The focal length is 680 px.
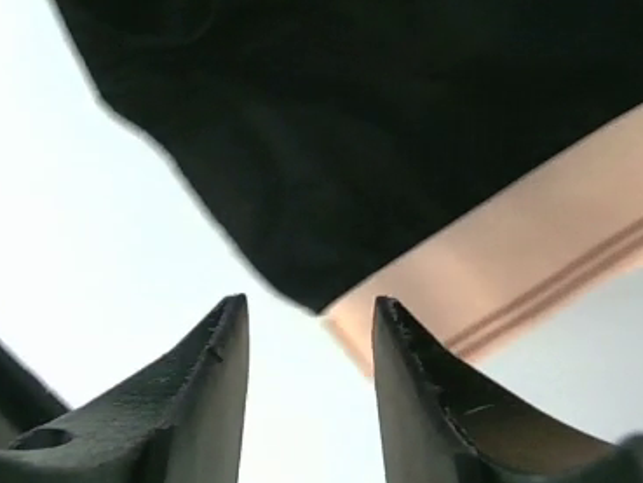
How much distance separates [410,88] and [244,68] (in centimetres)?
5.2

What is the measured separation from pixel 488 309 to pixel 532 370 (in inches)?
2.07

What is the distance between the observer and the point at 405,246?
0.673ft

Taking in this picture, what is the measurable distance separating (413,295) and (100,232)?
0.15 metres

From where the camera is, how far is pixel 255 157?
21.6 cm

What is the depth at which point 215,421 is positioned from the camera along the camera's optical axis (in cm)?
9.6

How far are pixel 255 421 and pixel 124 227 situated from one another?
0.327 feet

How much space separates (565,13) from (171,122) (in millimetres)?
124

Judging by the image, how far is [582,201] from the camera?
19.5 cm

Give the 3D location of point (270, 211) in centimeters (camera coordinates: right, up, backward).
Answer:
(-1.6, 1.0, -22.0)

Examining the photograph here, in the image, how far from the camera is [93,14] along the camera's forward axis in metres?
0.20

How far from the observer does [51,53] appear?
27.4cm

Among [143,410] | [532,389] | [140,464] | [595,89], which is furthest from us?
[532,389]

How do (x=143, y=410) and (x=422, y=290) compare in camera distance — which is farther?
(x=422, y=290)

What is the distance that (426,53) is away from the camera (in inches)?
7.98

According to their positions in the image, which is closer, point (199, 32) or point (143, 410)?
point (143, 410)

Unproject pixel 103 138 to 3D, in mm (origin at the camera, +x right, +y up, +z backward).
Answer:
(-89, 42, -279)

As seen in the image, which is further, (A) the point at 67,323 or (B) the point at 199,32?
(A) the point at 67,323

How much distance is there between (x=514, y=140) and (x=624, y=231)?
0.04 metres

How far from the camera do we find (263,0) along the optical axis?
21.2 cm

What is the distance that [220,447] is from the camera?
102 mm

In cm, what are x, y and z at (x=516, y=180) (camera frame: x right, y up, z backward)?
(5.6, 1.8, -19.8)

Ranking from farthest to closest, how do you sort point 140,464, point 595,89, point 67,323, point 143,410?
point 67,323, point 595,89, point 143,410, point 140,464
